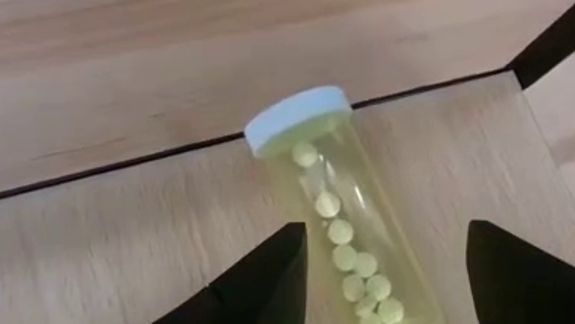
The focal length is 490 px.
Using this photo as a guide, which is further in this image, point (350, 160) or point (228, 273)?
point (350, 160)

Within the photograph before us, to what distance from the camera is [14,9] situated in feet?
0.604

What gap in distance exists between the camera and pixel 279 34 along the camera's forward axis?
0.197m

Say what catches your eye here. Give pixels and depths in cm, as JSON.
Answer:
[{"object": "yellow-green medicine bottle", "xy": [352, 256], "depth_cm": 12.5}, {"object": "shelf", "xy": [96, 291], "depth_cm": 11.9}]

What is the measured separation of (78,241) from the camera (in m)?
0.121

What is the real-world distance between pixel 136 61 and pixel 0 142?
0.050 m

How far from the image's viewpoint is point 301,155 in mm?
130

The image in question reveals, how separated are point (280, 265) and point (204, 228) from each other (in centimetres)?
4.7

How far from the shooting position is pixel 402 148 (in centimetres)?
14.1

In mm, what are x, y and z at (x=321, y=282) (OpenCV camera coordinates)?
(9, 30, 125)

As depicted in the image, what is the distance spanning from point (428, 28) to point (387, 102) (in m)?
0.083

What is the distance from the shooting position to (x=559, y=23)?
133mm

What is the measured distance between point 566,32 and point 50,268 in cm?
14.6

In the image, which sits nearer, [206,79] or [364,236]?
[364,236]

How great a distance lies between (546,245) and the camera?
0.138 metres

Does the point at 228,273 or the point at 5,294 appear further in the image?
the point at 5,294

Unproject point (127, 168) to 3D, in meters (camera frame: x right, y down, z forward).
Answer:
(-0.039, 0.001, 0.128)

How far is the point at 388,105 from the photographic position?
14.4 cm
